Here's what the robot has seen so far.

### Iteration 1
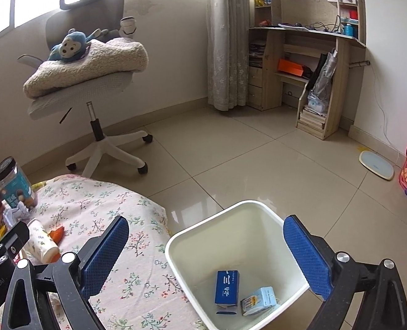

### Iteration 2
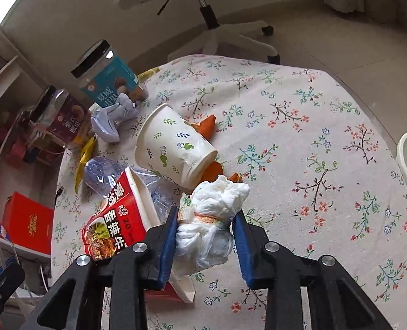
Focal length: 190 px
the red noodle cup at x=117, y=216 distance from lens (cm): 16
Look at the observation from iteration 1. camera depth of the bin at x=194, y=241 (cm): 36
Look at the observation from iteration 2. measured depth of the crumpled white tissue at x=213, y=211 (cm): 10
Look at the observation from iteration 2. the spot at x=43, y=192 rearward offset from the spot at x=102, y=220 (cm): 83
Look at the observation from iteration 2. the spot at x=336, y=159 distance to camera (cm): 18
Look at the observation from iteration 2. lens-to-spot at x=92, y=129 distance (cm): 40
